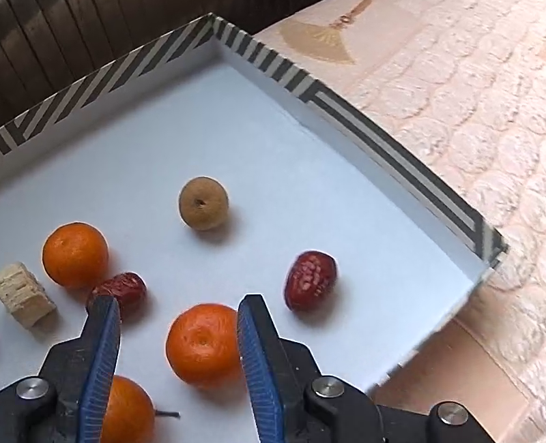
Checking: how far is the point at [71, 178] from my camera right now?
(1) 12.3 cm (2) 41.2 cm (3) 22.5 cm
3

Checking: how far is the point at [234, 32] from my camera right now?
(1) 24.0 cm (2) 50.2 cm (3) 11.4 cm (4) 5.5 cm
1

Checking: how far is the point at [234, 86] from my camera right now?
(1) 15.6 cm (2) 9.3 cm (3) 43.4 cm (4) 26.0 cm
4

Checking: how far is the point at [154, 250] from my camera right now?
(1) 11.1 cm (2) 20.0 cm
2

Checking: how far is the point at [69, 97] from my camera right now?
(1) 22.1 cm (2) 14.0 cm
1

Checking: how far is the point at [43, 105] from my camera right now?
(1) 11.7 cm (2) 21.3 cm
2

